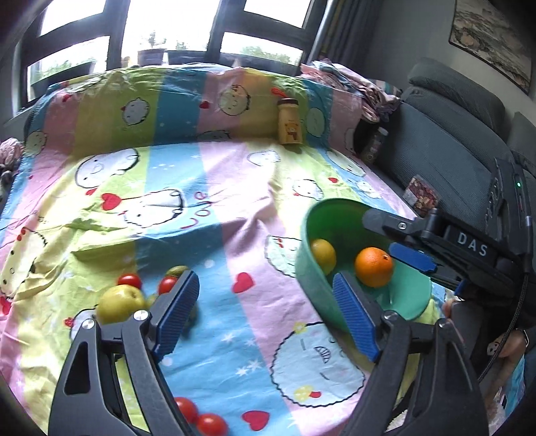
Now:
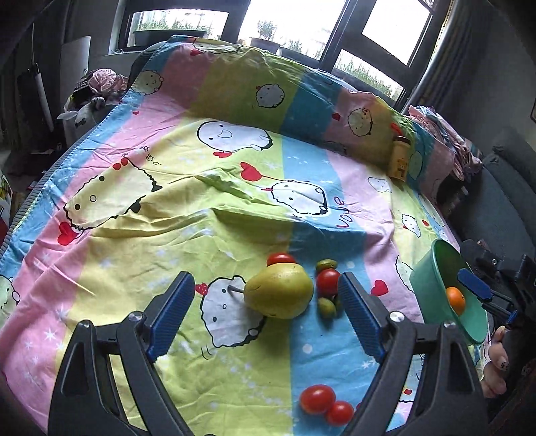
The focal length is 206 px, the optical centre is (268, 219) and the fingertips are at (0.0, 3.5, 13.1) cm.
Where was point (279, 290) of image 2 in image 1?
[105, 314]
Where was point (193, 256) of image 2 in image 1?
[62, 298]
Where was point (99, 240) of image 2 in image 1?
[20, 303]
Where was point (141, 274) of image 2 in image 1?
[46, 320]
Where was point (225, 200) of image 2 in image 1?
[84, 239]
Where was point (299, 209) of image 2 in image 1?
[145, 223]
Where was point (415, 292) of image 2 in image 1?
[296, 275]
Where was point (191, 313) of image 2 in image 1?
[63, 343]
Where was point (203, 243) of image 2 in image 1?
[66, 285]
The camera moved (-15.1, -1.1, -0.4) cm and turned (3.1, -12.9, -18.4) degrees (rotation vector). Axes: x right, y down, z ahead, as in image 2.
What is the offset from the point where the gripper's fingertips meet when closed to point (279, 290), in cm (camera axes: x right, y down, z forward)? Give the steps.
Same point in image 1: (105, 314)
Lens distortion: too large to triangulate
Depth by eye ~ 16.6 cm
Right of the camera ~ 0.9 cm
Down from the camera ~ 5.9 cm
From the fingertips = (right, down, depth) - fingertips = (0.9, 5.9, 16.6) - (0.0, 3.5, 13.1) = (0.9, 2.4, 3.5) cm
Would closing now pinch that exact spot? no
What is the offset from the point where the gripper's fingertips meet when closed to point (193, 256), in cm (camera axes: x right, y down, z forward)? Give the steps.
Same point in image 1: (62, 298)
Lens distortion: too large to triangulate
Depth by eye ~ 18.5 cm
Right of the camera ~ -7.2 cm
Down from the camera ~ 3.5 cm
From the fingertips = (right, down, depth) - fingertips = (-7.2, 3.5, 18.5) - (0.0, 3.5, 13.1) = (-7.2, 0.0, 5.4) cm
Would closing now pinch that exact spot? no
